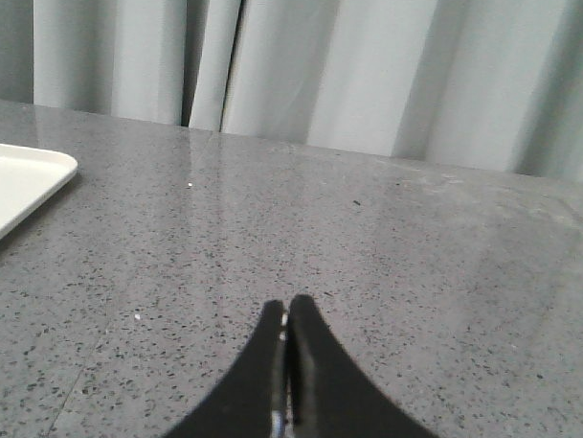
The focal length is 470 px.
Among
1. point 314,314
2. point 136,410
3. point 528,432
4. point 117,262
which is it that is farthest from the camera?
point 117,262

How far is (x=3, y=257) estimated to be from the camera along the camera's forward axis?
287 millimetres

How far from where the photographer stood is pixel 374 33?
0.594 m

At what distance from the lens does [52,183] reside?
1.262ft

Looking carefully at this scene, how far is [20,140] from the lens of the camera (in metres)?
0.475

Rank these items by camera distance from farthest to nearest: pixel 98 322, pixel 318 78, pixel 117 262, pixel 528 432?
1. pixel 318 78
2. pixel 117 262
3. pixel 98 322
4. pixel 528 432

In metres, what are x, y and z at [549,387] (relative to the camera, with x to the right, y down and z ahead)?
(0.138, 0.090, 0.259)

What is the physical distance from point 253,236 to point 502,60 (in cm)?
44.8

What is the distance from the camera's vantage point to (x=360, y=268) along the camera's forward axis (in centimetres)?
34.5

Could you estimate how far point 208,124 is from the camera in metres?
0.618

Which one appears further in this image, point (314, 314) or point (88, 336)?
point (88, 336)

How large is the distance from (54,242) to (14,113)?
32.4 centimetres

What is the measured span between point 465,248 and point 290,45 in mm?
344

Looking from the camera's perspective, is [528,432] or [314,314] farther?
[528,432]

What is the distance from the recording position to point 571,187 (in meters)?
0.638

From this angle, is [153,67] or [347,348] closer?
[347,348]

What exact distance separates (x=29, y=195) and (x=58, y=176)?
4.3 centimetres

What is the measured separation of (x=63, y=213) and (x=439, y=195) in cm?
37.6

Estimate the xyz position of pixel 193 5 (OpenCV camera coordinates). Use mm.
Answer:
(-119, -261, 570)

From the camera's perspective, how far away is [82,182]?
1.321ft

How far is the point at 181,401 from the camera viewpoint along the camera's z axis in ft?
0.691

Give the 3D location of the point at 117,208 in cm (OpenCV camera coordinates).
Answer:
(-13.7, -0.8, 37.0)

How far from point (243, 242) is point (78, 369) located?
0.156 m
